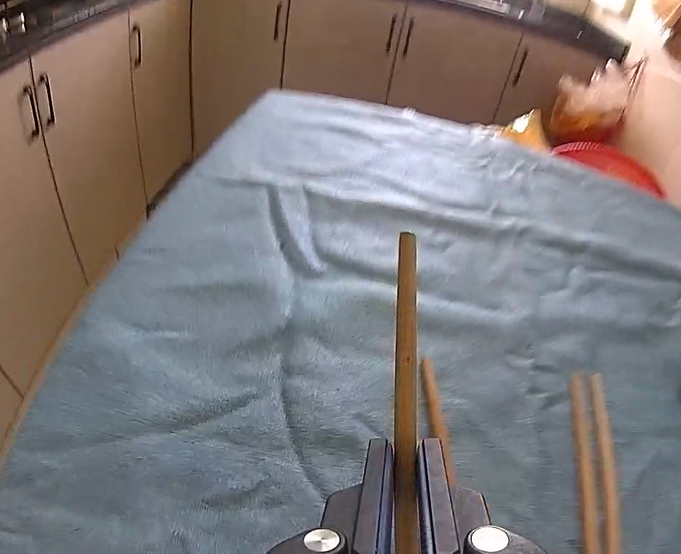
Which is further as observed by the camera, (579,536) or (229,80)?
(229,80)

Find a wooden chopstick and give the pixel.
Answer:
(407, 325)

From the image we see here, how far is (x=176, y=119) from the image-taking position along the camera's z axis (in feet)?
4.870

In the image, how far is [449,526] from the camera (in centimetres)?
7.7

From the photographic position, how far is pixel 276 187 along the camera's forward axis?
0.386 m

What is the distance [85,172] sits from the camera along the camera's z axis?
1037mm

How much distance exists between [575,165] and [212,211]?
458 mm

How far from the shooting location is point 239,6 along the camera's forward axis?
126.7 cm

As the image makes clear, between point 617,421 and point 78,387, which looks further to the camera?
point 617,421

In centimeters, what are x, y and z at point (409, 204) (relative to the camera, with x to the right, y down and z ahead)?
(6.1, -6.5, 39.1)

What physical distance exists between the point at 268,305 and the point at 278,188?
5.38 inches

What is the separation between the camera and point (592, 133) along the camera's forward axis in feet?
3.625

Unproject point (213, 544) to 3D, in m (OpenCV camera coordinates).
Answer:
(-0.065, 0.123, 0.178)

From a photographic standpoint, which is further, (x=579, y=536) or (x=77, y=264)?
(x=77, y=264)

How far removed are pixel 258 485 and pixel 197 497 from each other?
0.106ft

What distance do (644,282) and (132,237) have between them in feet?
4.709

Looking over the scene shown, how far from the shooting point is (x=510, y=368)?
27.2 centimetres

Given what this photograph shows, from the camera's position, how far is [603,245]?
39.4 cm

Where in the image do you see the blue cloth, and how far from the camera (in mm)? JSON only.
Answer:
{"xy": [236, 361], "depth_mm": 256}
